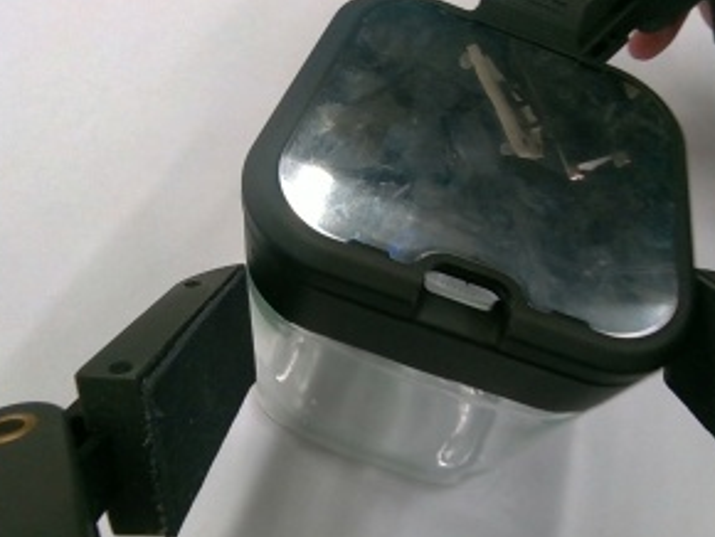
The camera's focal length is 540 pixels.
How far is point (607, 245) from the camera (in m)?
0.091
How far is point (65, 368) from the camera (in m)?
0.140
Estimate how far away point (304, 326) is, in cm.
8.5
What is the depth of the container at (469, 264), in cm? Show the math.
Physical span ≈ 7.1 cm
Opposite edges: (245, 171), (675, 336)
Apparent span = sqrt((675 - 245)^2 + (336 - 171)^2) = 461 px
Depth = focal length * physical span / apparent span = 540 * 7.1 / 461 = 8.3 cm
